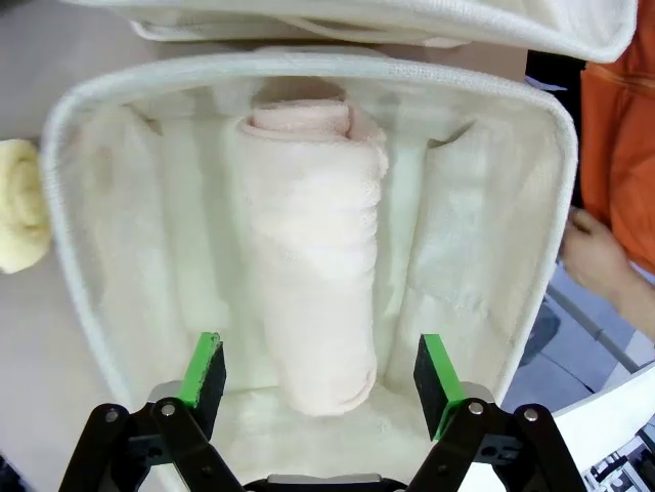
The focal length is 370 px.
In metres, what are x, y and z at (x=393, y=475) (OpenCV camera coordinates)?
(0.052, 0.178, 0.258)

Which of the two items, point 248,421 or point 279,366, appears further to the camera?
point 248,421

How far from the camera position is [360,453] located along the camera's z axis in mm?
275

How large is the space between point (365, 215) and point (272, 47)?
4.68 inches

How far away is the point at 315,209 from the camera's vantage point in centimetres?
17.4

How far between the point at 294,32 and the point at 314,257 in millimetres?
134

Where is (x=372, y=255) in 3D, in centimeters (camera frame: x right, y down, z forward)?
(2.4, 0.1, 20.5)

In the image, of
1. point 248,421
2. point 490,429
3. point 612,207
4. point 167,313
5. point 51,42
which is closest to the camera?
point 490,429

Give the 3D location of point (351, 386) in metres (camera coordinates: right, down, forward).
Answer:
(0.016, 0.094, 0.250)

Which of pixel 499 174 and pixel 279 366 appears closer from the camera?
pixel 499 174

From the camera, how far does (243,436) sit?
281 mm

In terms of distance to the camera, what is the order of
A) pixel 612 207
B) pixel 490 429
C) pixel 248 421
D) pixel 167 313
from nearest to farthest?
pixel 490 429
pixel 167 313
pixel 248 421
pixel 612 207

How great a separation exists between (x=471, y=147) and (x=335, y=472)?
25.6 centimetres

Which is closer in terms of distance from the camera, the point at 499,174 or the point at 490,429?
the point at 490,429

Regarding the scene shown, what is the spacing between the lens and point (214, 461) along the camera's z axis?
74 mm

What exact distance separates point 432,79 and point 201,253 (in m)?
0.193

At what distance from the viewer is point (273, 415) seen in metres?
0.302

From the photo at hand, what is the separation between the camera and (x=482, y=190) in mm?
203

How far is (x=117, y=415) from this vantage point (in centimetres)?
8.4

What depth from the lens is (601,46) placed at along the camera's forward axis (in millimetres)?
106

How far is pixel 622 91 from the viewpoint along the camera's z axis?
0.294 meters

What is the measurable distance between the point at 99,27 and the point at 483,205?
0.259 meters

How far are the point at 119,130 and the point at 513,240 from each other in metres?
0.217
